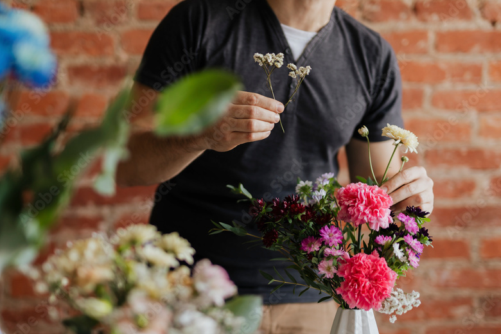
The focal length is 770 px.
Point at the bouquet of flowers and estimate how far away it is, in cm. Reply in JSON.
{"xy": [343, 239], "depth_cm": 110.3}
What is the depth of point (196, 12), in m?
1.53
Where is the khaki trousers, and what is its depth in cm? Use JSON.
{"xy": [293, 329], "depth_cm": 154.6}
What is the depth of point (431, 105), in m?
1.90
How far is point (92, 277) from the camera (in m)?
0.78
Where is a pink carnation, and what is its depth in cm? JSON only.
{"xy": [365, 281], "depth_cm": 104.3}
